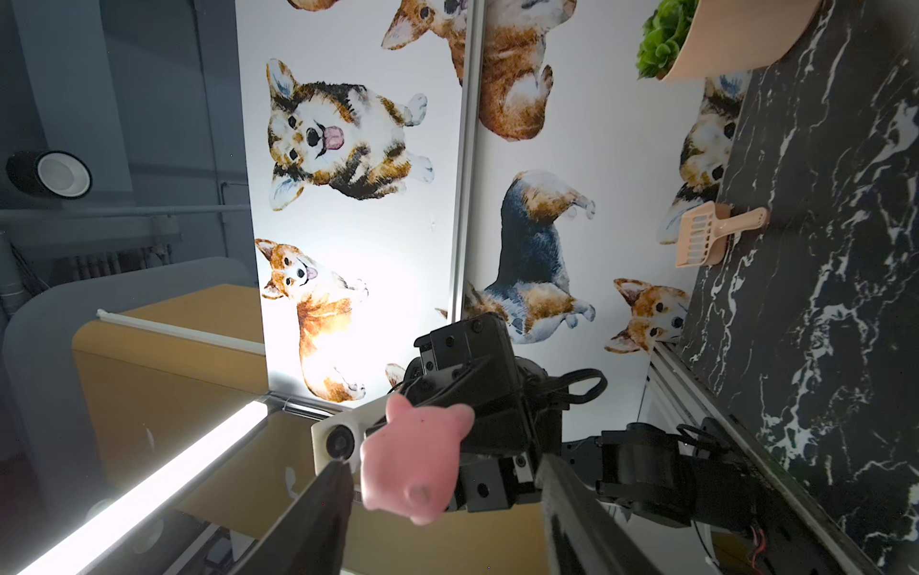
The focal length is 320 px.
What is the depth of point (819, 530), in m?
0.28
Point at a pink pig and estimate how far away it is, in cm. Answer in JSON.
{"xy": [409, 456], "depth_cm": 10.6}
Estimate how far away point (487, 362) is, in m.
0.16
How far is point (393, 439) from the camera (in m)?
0.11
